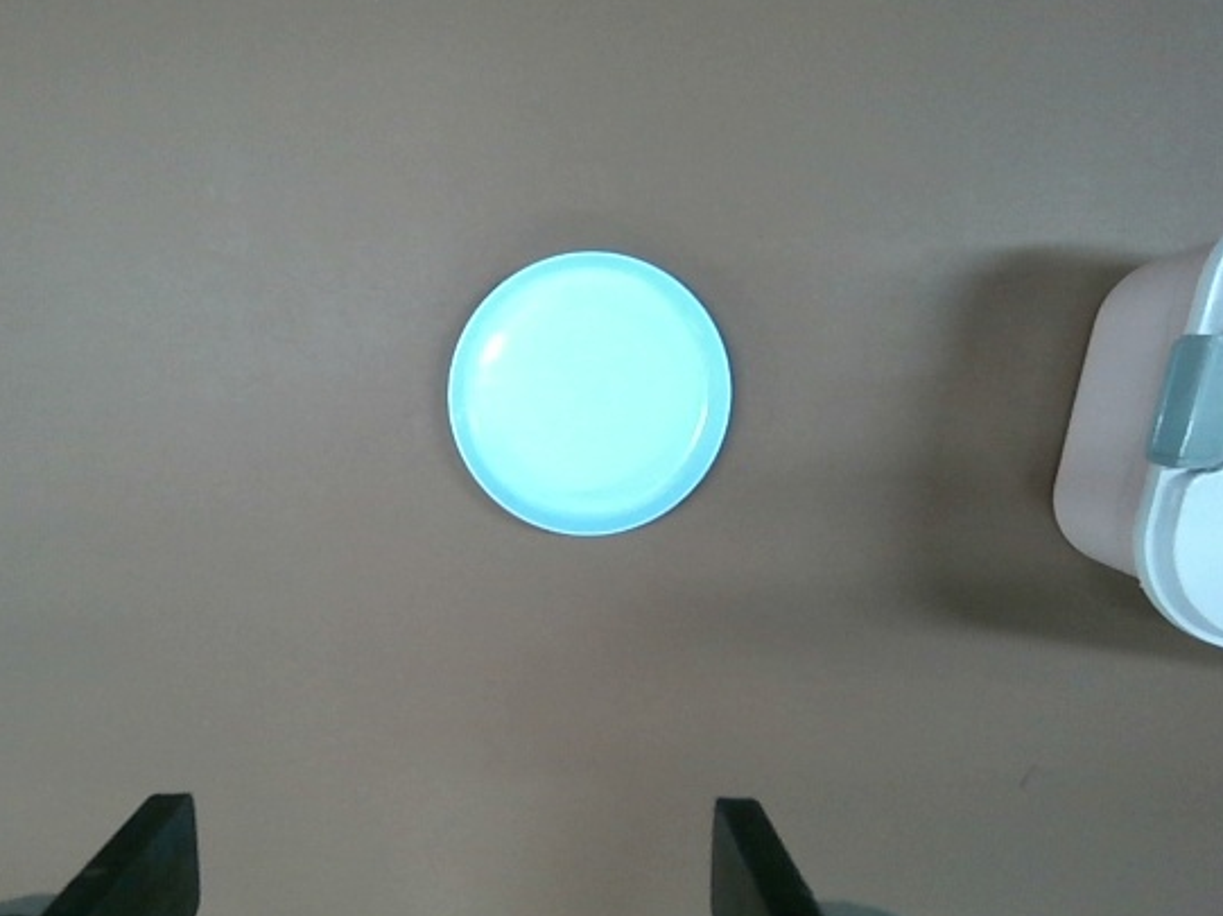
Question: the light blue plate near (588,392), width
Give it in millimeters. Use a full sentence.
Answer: The width of the light blue plate near (588,392) is 186 mm.

